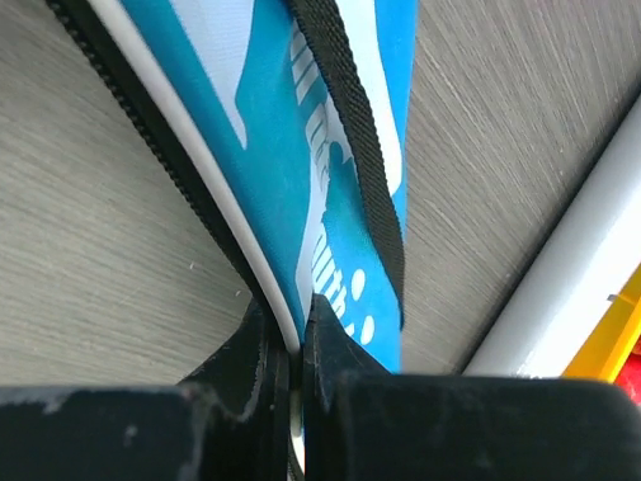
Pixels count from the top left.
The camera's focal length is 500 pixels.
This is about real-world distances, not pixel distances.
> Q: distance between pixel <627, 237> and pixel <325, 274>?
0.297 metres
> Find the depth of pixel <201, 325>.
0.261 metres
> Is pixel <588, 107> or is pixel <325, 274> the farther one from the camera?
Pixel <588, 107>
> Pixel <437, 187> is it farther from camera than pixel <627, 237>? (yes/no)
No
